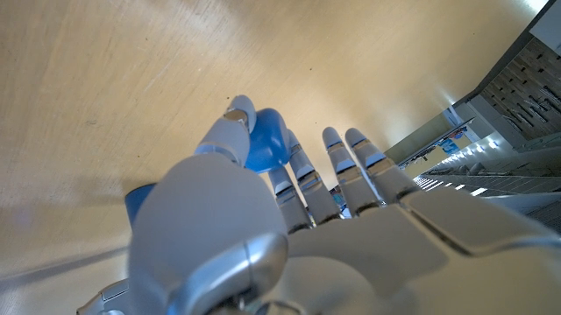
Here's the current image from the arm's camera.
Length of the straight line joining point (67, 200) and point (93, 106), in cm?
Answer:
Approximately 17.2 centimeters
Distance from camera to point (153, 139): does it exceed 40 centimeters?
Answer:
No
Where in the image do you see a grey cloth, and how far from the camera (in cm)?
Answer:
Not visible
